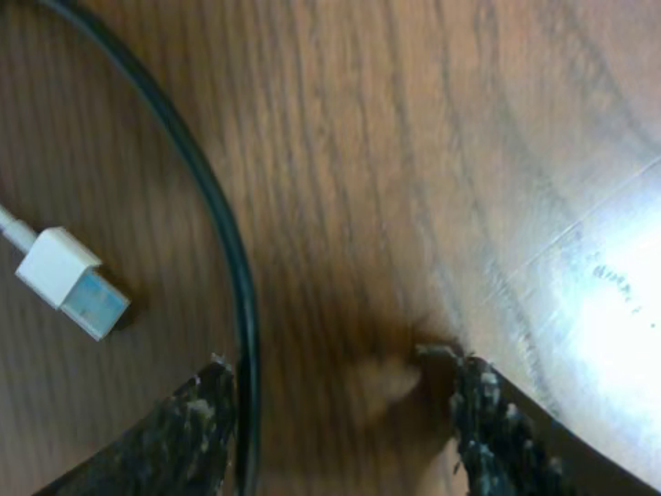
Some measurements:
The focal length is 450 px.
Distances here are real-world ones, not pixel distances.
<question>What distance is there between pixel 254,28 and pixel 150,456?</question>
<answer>~3.4 inches</answer>
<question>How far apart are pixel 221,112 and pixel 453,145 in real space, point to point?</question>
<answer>~2.1 inches</answer>
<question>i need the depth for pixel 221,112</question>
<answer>~4.0 inches</answer>
